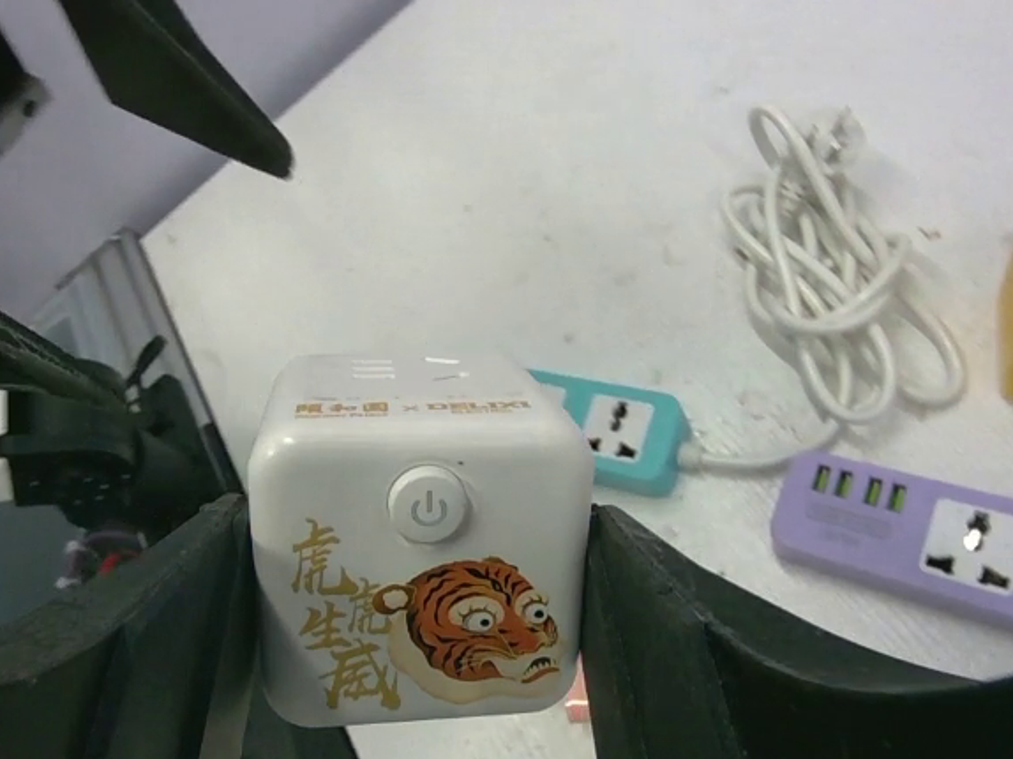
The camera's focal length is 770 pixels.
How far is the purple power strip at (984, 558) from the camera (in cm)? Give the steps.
True size ≈ 5.2 cm
Edges: (971, 615), (1000, 497)
Size in the image = √((1000 - 971)² + (615 - 497)²) = 122 px
Distance = focal length × true size / size in the image = 770 × 5.2 / 122 = 32.8 cm
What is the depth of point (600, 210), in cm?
49.6
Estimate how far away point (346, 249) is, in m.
0.582
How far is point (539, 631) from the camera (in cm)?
12.7
